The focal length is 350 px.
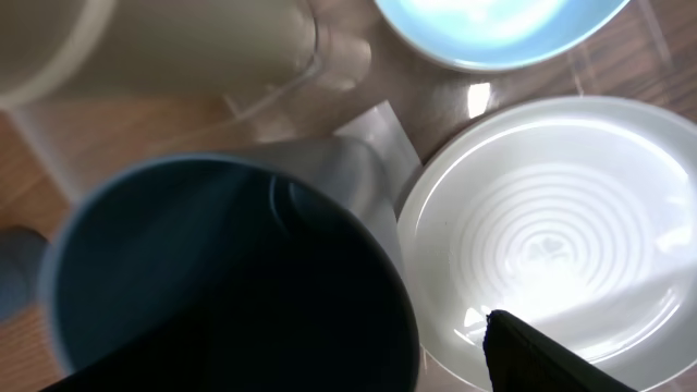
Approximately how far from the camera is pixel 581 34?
0.473ft

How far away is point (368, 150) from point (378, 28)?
0.245 ft

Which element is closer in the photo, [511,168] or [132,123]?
[511,168]

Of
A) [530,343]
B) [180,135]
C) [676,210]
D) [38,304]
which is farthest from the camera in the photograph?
[38,304]

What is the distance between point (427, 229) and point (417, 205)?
0.062ft

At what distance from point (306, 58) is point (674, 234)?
23.9cm

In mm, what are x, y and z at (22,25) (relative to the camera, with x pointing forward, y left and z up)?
(61, 57, 30)

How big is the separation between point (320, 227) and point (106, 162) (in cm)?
18.6

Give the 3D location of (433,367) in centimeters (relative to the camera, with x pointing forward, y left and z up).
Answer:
(26.8, -6.4, -13.0)

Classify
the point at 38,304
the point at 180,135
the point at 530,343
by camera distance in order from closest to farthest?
the point at 530,343 → the point at 180,135 → the point at 38,304

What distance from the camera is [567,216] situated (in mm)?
210

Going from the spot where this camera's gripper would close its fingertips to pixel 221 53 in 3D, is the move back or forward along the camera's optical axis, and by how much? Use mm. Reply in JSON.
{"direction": "forward", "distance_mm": 22}

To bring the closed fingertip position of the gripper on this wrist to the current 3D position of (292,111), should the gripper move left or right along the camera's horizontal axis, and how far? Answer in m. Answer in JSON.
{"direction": "left", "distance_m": 0.038}

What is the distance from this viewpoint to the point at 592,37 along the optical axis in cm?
19.8

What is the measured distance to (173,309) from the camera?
12.3 centimetres

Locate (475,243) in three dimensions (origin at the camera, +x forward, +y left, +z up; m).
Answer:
(0.224, -0.080, -0.029)

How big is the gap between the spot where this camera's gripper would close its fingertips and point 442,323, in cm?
16.1

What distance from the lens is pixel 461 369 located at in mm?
233

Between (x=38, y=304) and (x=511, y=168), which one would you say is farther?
(x=38, y=304)

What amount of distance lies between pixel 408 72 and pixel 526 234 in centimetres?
12.4

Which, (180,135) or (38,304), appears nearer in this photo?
(180,135)

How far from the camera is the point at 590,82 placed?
20.4cm

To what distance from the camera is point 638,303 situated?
0.699 feet

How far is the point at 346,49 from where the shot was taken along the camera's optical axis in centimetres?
22.3

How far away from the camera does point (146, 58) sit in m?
0.086

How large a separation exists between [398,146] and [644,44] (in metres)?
0.147

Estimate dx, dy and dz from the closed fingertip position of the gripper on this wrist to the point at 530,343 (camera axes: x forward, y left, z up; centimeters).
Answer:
(-2.3, -3.8, 0.3)
